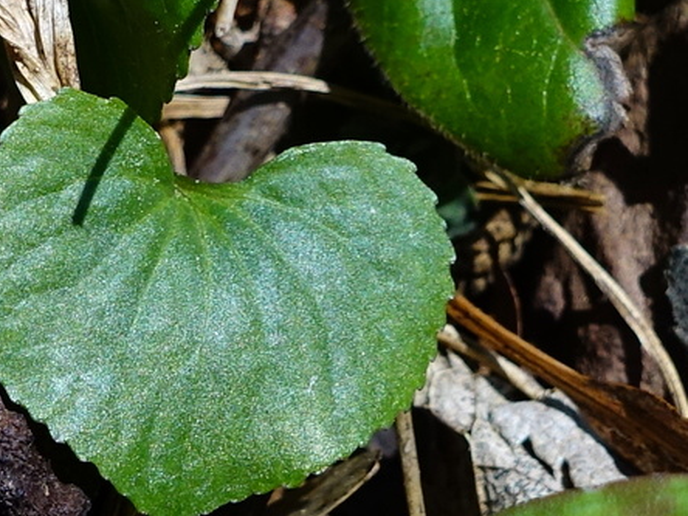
**Camera-wise, the thin stick seen at <293, 84> or the large green leaf seen at <197, 304>, which is closer? Format: JSON**
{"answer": "large green leaf"}

**What's the length of the vector from the thin stick seen at <293, 84> to the large green leaf seen at <197, 304> (cm)? Format: JSON**
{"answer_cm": 4.4}

**How long would the thin stick seen at <293, 84> be if I held it up to a ruler (cm)? Format: JSON**
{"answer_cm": 2.7}

